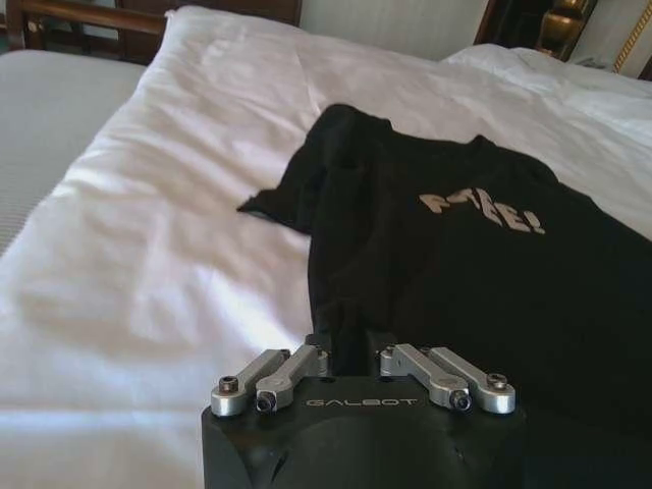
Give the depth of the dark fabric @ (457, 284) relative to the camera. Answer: Roughly 331 mm.
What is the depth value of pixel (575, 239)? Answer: Roughly 454 mm.
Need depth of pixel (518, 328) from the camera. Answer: Roughly 309 mm.
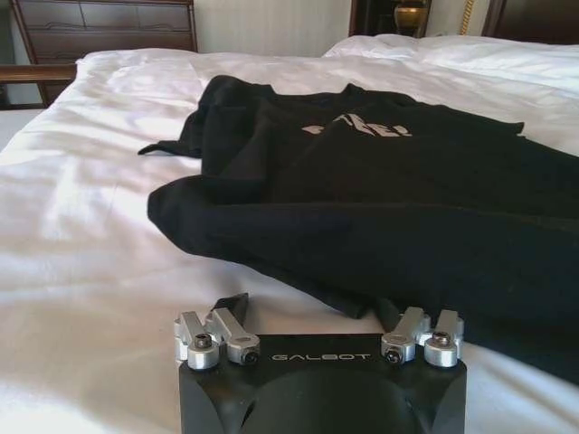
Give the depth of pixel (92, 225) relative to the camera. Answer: Roughly 264 mm.
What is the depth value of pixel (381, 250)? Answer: Roughly 192 mm.
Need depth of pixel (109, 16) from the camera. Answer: Roughly 2466 mm.
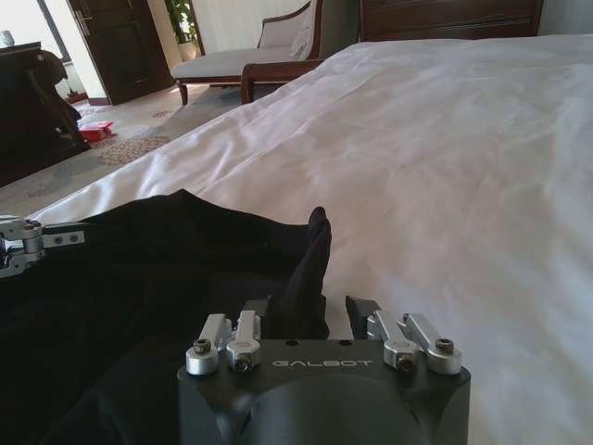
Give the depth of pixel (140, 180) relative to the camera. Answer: Roughly 597 mm.
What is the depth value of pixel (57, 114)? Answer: Roughly 2876 mm.
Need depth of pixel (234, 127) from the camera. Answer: Roughly 768 mm.
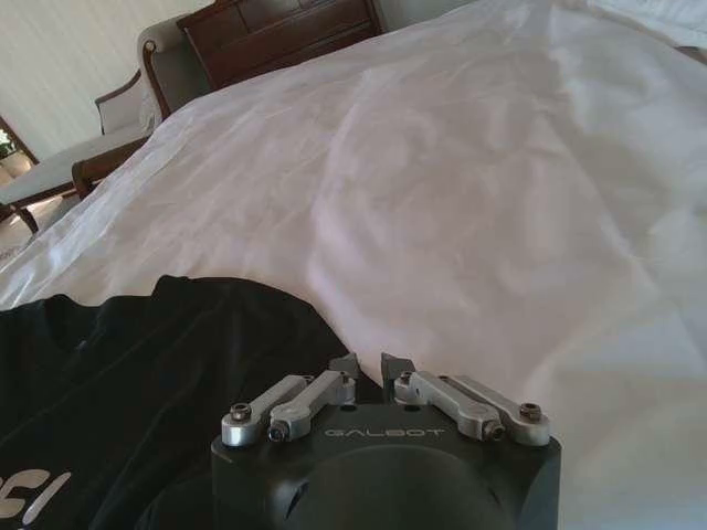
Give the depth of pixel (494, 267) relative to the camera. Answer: Roughly 308 mm.
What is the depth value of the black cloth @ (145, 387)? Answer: Roughly 345 mm.
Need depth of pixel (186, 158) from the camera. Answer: Roughly 829 mm.
